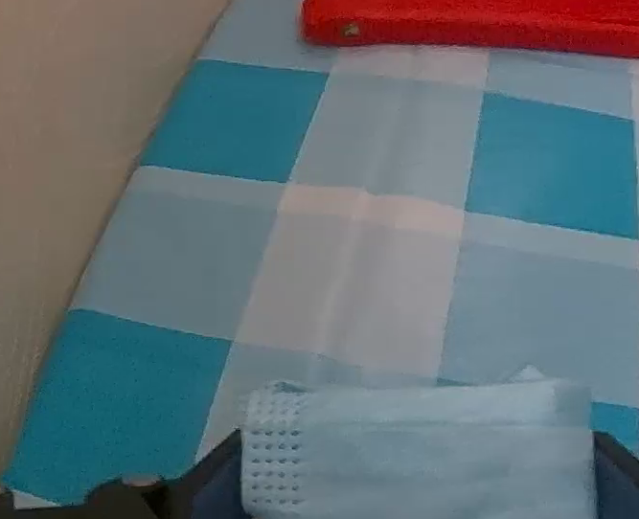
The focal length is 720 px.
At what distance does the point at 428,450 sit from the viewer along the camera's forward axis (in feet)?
0.40

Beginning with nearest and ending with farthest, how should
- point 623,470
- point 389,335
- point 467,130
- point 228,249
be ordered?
1. point 623,470
2. point 389,335
3. point 228,249
4. point 467,130

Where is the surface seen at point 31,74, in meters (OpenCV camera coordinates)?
(-0.076, -0.048, 0.171)

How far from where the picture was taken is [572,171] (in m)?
0.22

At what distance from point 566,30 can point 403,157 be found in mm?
90

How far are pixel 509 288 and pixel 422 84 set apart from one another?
91 mm

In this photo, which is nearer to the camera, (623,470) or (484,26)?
(623,470)

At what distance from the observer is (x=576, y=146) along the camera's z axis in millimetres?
230

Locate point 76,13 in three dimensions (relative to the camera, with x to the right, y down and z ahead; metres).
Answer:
(-0.070, -0.069, 0.186)

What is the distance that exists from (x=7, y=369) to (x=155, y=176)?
84mm

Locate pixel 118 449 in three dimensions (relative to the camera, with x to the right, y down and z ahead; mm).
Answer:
(-54, 49, 178)

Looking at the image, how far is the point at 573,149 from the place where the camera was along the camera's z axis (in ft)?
0.75

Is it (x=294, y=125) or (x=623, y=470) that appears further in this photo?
(x=294, y=125)

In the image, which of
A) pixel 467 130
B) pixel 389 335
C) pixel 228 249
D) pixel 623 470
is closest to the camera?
pixel 623 470

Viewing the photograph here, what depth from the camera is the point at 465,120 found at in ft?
0.78

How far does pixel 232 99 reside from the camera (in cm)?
25.3

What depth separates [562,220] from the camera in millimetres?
211

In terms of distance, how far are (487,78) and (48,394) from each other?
0.18 metres

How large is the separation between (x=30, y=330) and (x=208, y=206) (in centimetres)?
6.8

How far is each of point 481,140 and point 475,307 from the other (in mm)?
67

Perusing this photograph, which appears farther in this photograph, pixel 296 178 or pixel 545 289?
pixel 296 178

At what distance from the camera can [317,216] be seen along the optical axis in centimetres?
21.8

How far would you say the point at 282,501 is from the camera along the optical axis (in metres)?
0.12
